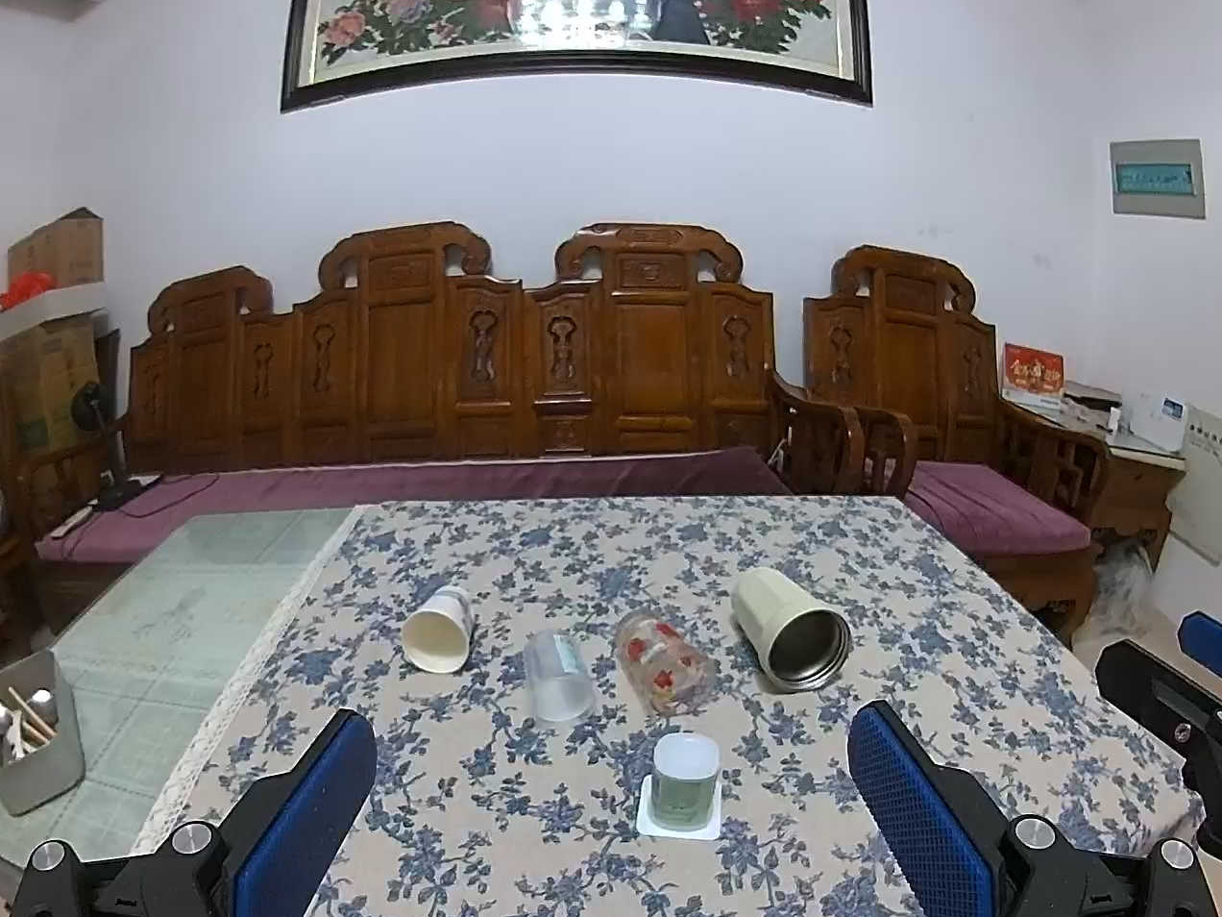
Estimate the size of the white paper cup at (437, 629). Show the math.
True span ≈ 8.3 cm
Edge pixels: (437, 591), (437, 673)
Span in pixels = 673 - 591 = 82 px
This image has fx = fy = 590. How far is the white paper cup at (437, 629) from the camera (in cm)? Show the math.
Distance = focal length · true span / span in pixels = 590 · 8.3 / 82 = 59.7 cm
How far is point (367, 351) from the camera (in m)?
1.528
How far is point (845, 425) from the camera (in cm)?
108.1
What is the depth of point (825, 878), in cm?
35.3
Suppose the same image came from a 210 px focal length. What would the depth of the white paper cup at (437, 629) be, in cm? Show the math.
Distance = focal length · true span / span in pixels = 210 · 8.3 / 82 = 21.3 cm
